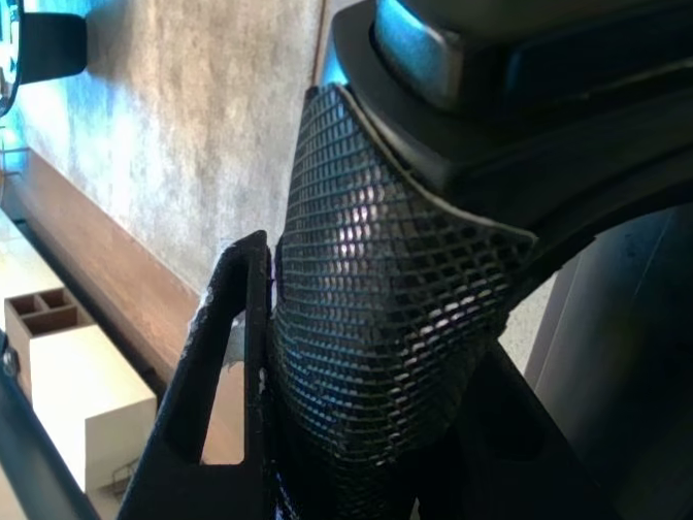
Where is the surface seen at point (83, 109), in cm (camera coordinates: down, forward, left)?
(-68.7, 290.6, 120.9)

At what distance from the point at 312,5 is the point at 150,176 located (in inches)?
43.98

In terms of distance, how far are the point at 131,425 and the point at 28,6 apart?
192.9 cm

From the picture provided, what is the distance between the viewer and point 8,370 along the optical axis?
314.8 cm

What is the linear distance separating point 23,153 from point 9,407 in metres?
1.51

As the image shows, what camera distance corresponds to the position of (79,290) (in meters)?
3.35

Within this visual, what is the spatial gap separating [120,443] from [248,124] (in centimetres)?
144.0

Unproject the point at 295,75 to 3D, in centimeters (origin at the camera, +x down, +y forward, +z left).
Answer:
(-50.1, 180.6, 14.7)

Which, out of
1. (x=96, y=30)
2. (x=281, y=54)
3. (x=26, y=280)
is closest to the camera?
(x=281, y=54)

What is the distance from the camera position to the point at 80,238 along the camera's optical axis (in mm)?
3218

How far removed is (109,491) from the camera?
2.62 m

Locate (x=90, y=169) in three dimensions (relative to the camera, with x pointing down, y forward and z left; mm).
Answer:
(-424, 2972, 1204)

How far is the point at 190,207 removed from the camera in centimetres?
234.6

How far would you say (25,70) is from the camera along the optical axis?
2.56 metres

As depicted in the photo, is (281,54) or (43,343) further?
(43,343)

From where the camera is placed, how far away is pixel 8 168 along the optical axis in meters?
3.81

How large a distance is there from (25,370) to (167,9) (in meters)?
1.82

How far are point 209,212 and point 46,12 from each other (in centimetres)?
118.3

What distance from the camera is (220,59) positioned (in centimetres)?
204.6

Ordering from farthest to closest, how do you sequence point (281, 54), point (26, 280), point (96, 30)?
point (26, 280)
point (96, 30)
point (281, 54)

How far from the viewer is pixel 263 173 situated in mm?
1992

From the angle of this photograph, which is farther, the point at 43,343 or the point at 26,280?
the point at 26,280

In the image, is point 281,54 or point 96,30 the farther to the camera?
point 96,30
